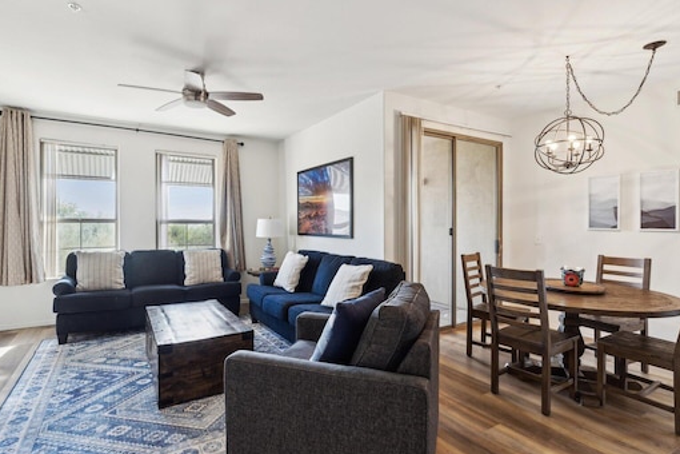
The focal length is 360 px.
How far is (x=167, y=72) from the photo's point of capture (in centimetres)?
318

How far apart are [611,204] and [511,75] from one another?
6.13ft

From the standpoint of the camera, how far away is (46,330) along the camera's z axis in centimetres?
415

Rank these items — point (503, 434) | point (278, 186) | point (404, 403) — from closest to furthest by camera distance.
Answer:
point (404, 403)
point (503, 434)
point (278, 186)

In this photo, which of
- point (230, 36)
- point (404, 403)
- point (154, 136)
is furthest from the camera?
point (154, 136)

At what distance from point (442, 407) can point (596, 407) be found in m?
1.06

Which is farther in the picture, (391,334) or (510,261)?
(510,261)

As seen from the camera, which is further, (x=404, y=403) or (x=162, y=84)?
(x=162, y=84)

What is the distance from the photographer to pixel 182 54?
9.31 feet

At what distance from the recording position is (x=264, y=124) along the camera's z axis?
16.2 feet

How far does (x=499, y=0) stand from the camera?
2.31 m

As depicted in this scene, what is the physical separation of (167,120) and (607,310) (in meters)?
4.97

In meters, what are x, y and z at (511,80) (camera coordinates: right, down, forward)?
(1.64, -1.41, 3.61)

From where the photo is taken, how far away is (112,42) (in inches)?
103

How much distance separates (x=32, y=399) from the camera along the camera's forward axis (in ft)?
8.08

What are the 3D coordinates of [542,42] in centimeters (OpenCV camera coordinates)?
(152, -139, 285)

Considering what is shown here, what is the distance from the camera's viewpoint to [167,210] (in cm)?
515

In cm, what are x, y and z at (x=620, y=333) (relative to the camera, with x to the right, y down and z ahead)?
(202, 77, 273)

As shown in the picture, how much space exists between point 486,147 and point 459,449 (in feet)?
12.5

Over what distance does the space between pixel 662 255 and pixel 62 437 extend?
5.18m

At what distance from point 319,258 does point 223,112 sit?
1981mm

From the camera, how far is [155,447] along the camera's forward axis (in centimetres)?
197
